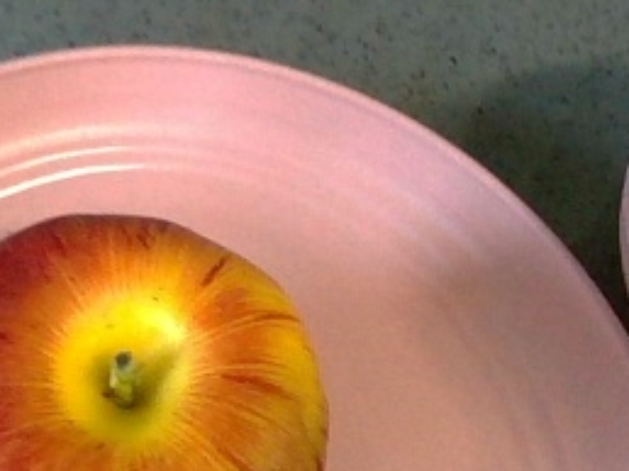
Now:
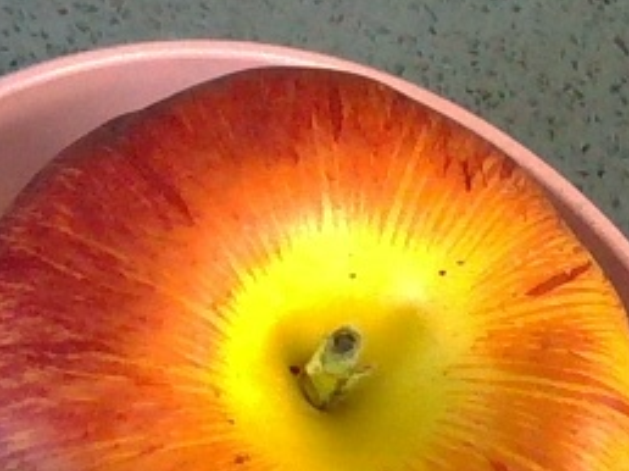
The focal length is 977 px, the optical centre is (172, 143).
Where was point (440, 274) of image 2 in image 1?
moved
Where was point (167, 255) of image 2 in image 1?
moved
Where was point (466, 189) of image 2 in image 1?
moved
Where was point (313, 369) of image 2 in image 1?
moved
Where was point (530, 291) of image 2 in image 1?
moved
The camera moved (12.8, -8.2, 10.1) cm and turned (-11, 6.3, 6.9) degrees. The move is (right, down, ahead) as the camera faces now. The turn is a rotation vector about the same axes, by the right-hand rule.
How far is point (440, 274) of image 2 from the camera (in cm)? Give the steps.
In image 1: it moved, so can't triangulate
Depth by eye ≈ 8.6 cm
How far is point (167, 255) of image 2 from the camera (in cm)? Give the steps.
In image 1: it moved, so can't triangulate
Depth by eye ≈ 8.3 cm
